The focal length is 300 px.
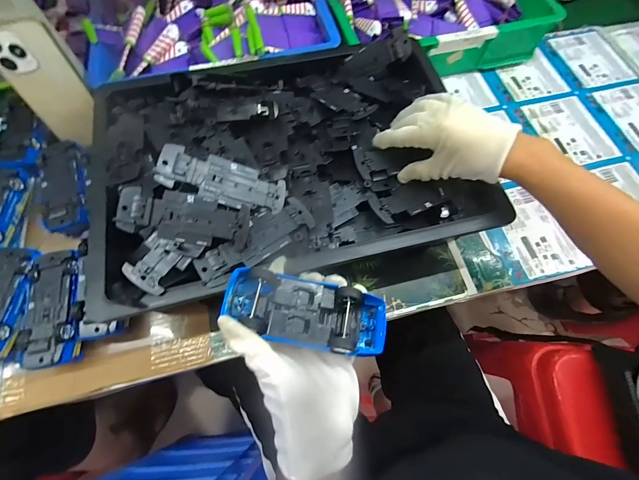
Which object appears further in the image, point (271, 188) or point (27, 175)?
point (27, 175)

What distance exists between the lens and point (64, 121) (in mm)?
416

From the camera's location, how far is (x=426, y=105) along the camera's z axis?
1.078ft

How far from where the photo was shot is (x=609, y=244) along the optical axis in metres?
0.287

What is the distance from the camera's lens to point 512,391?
638mm

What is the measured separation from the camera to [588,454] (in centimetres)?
48.9

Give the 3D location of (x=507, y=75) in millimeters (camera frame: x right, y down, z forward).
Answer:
(347, -304, 549)

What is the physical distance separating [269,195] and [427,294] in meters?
0.237

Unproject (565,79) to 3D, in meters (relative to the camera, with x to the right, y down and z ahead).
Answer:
(0.452, -0.295, 0.545)

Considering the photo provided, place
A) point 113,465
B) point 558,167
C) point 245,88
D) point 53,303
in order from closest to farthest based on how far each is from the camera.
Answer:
point 558,167 → point 53,303 → point 245,88 → point 113,465

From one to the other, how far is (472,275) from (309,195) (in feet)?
0.799

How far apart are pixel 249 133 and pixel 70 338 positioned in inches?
11.97

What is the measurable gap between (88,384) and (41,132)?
37.3 cm

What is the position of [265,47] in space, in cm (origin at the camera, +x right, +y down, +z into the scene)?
(-7.9, -28.1, 43.3)

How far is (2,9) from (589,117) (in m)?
0.834

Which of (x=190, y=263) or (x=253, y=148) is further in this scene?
(x=253, y=148)

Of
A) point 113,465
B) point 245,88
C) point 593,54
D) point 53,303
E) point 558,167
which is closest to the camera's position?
point 558,167

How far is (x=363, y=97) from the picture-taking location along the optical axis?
40.5cm

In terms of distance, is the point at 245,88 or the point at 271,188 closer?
the point at 271,188

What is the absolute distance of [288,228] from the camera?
313 millimetres

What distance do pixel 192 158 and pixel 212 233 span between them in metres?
0.079

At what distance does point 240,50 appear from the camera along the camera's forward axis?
43.3 centimetres

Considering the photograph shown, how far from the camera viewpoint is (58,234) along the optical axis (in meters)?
0.401
